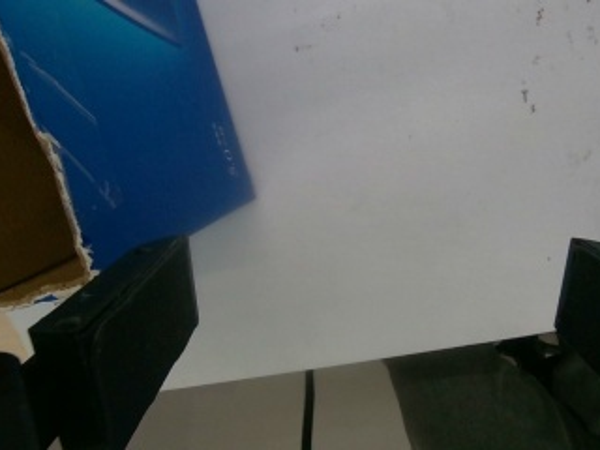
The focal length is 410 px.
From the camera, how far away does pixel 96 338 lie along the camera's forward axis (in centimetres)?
6.4

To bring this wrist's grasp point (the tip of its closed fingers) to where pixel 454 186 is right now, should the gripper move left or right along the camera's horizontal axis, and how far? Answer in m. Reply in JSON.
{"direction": "right", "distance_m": 0.082}

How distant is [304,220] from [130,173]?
0.144m

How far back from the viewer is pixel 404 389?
1.450 ft

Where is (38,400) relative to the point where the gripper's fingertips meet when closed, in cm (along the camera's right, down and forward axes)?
(-5.9, 2.0, -4.7)

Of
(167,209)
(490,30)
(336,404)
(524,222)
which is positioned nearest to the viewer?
(167,209)

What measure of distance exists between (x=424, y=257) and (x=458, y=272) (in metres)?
0.026

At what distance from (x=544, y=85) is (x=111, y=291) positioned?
0.261 meters

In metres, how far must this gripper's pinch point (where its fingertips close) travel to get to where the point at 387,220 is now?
0.165

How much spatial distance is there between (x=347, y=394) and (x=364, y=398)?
0.145 feet

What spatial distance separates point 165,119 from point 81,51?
0.048m

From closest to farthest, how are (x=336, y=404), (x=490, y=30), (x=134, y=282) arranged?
(x=134, y=282), (x=490, y=30), (x=336, y=404)

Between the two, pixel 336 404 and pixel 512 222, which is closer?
pixel 512 222

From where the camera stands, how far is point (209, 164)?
22.1cm

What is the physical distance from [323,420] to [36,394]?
44.30 inches

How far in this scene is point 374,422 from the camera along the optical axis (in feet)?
3.410

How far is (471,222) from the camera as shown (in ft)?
0.858

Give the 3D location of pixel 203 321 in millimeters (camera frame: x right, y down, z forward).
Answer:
(-72, 73, 312)

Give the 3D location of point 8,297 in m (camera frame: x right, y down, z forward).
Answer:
(-0.101, 0.025, 0.149)

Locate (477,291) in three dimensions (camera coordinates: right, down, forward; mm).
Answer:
(123, 46, 272)

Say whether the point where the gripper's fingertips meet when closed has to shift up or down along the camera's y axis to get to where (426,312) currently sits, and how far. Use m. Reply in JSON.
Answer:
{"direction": "down", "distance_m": 0.055}

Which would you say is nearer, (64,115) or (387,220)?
(64,115)

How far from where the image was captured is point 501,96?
240 mm

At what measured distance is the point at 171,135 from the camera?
0.188 meters

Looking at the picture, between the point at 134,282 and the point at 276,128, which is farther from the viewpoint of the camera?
the point at 276,128

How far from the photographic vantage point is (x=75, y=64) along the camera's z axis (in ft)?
0.449

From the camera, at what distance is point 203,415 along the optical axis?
1150mm
